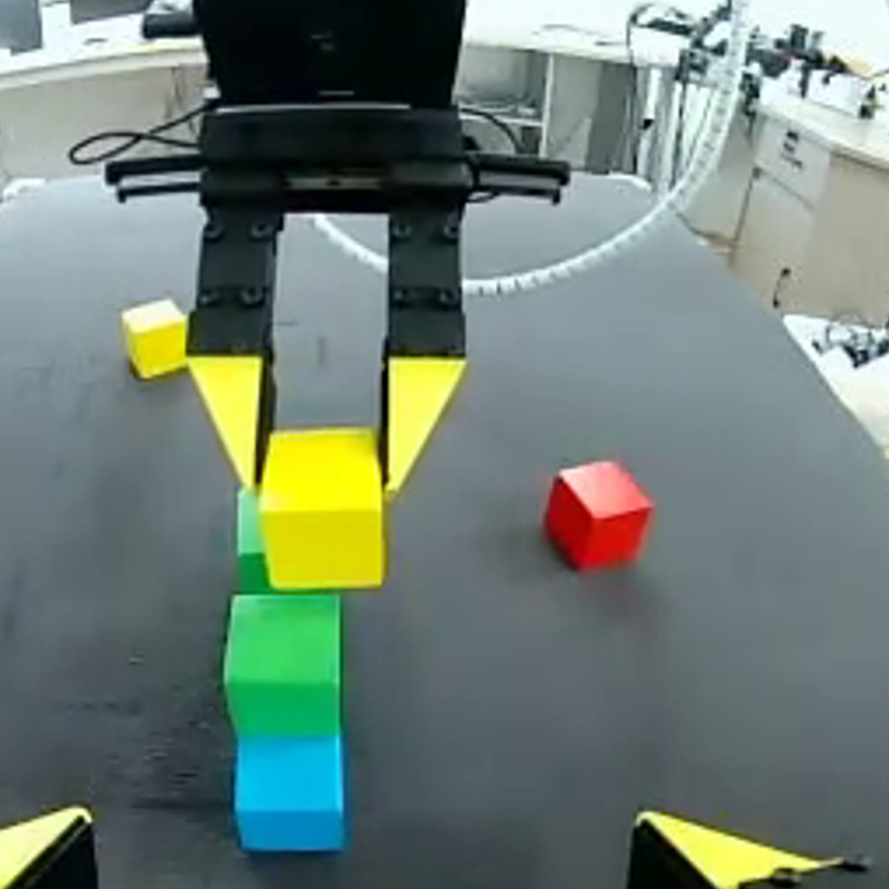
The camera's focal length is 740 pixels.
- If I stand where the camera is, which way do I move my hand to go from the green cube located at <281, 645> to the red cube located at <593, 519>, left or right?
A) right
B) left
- A
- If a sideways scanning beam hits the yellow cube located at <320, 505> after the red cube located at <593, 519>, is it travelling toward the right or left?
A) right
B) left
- B
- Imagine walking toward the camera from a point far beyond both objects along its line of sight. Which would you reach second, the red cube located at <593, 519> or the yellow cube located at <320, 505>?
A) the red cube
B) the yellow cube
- B
